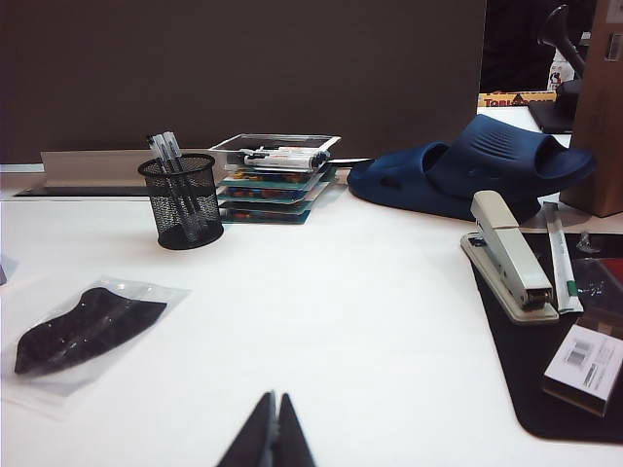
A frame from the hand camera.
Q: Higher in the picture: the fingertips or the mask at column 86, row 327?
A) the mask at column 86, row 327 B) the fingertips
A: A
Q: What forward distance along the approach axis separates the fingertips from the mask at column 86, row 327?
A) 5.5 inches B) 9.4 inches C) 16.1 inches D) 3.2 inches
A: B
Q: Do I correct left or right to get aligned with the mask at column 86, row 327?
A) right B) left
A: B
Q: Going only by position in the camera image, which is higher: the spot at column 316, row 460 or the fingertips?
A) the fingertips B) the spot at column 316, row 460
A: A
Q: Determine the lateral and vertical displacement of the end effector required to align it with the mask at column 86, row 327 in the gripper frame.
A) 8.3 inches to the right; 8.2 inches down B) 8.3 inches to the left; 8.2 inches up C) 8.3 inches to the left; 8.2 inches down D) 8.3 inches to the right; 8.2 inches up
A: C
